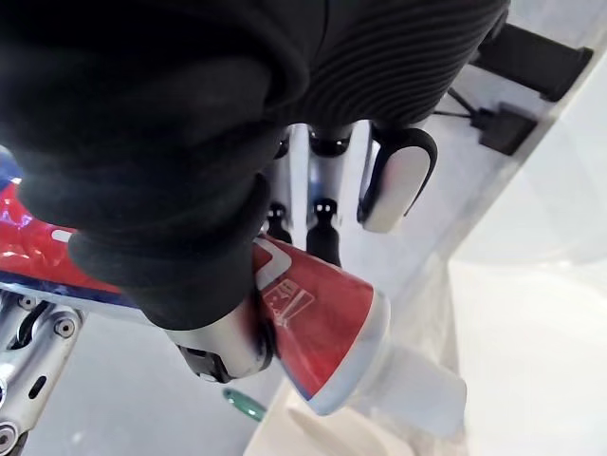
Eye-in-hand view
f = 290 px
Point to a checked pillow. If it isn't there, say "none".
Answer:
none
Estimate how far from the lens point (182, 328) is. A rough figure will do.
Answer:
3 inches.
